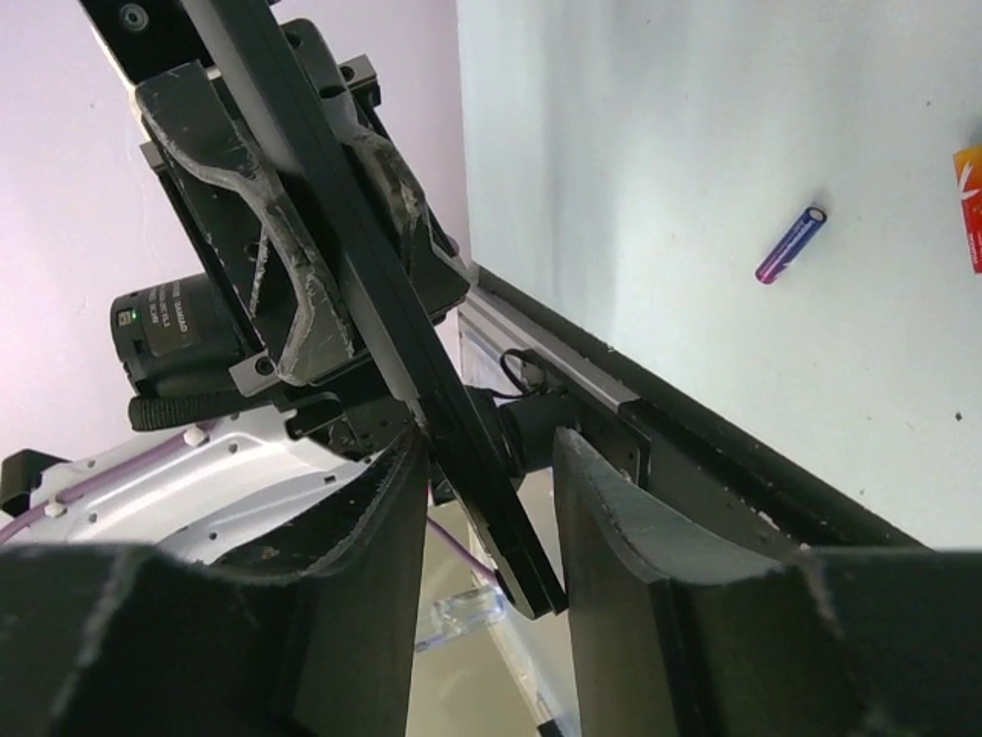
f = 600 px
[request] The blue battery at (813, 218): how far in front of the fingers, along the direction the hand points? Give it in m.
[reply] 0.137 meters
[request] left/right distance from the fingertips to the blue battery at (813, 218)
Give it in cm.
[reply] 14.1 centimeters right
